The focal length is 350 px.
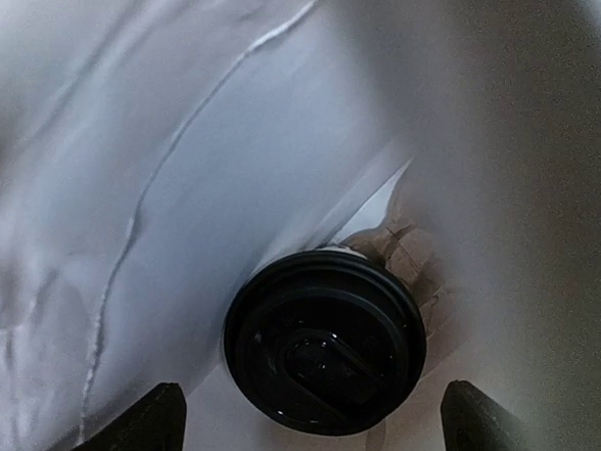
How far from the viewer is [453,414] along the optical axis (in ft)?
0.290

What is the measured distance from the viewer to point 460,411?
0.083 meters

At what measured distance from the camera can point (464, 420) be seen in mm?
80

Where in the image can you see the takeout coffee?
(322, 352)

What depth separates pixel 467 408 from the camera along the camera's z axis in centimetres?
7.9
